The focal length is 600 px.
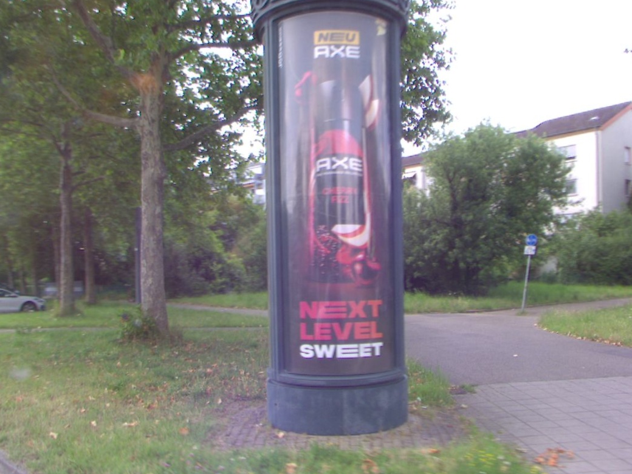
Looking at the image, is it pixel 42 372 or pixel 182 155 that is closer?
pixel 42 372

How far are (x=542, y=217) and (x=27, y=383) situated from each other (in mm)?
24813

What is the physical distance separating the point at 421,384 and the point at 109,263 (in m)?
57.7

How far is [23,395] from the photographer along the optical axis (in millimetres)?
7480

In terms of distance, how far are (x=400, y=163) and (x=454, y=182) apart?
23.1 metres

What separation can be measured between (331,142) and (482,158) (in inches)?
937

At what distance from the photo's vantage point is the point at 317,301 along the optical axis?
578 centimetres

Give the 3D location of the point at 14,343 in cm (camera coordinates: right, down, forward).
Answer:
(-672, 229, 1322)

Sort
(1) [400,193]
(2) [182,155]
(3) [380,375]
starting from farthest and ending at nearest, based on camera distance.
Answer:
1. (2) [182,155]
2. (1) [400,193]
3. (3) [380,375]

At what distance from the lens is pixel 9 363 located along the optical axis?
1023 cm

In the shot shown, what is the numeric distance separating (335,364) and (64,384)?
447cm

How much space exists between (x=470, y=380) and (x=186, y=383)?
14.4ft

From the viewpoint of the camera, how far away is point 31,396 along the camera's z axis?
24.3ft

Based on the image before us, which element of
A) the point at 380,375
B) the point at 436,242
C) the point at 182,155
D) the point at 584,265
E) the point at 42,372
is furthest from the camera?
the point at 584,265

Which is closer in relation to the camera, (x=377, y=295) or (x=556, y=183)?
(x=377, y=295)

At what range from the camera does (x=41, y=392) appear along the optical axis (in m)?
7.66

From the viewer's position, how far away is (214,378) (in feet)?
28.7

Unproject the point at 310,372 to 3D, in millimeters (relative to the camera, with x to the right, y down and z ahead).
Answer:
(-47, 1286, 5807)

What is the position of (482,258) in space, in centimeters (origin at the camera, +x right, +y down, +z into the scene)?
(761, 97, 2725)

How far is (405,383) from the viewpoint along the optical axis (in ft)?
19.7

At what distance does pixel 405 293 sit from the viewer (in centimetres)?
619

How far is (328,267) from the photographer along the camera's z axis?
580cm

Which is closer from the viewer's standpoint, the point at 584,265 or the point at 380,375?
the point at 380,375
